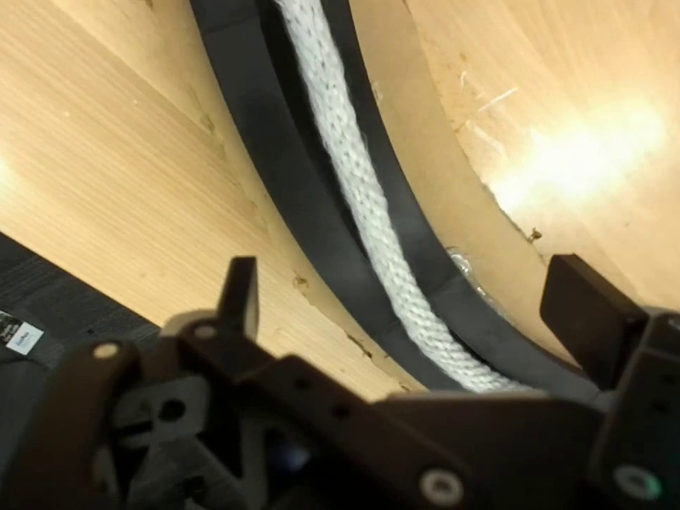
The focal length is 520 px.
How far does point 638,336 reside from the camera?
0.128m

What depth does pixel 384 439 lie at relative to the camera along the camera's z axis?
0.074 m

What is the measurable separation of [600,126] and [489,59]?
9.8 centimetres

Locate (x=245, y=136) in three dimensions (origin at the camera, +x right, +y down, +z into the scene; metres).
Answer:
(-0.043, -0.053, 0.232)

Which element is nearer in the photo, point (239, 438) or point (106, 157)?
point (239, 438)

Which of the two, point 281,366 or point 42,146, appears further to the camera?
point 42,146

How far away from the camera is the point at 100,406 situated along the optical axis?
8.7cm

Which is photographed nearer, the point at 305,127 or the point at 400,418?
the point at 400,418

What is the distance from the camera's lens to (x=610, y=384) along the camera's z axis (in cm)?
13.4

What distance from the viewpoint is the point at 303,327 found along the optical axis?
37.7 centimetres

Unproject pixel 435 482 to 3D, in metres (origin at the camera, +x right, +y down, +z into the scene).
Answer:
(0.012, 0.029, 0.068)

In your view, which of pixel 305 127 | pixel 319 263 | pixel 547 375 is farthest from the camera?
pixel 547 375

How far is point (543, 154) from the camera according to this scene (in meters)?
0.360

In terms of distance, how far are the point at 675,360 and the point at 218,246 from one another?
0.276 metres

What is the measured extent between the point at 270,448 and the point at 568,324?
0.095 metres

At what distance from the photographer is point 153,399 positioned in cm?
10.7

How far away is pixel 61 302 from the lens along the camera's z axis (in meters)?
1.224

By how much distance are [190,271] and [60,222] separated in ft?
0.271

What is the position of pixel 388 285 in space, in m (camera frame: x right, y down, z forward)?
(0.025, 0.016, 0.272)

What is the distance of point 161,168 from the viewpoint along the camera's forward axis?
0.998ft

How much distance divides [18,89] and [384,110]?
193 mm

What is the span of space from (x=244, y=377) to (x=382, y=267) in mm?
178

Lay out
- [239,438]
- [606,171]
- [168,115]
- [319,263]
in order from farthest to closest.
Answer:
[606,171]
[168,115]
[319,263]
[239,438]
